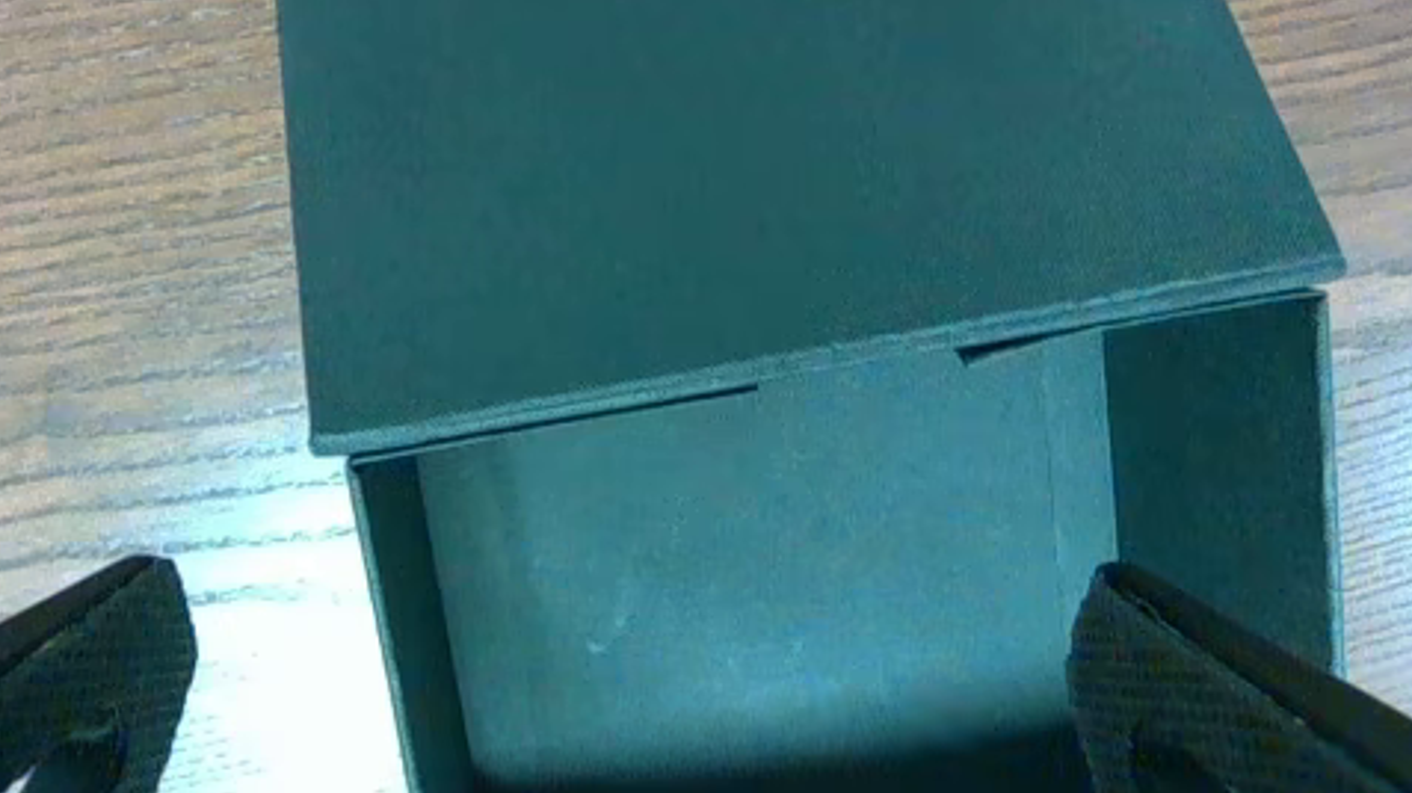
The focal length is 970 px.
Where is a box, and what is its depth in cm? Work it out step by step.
Pixel: (809, 223)
Edges: (303, 267), (1339, 267)
Size in the image = 1339 - 303 = 1036 px
Real size ≈ 19.8 cm
Distance from the camera = focal length × real size / size in the image = 970 × 19.8 / 1036 = 18.5 cm
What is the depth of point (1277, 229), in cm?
18.6
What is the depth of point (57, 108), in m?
0.234
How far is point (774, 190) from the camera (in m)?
0.186
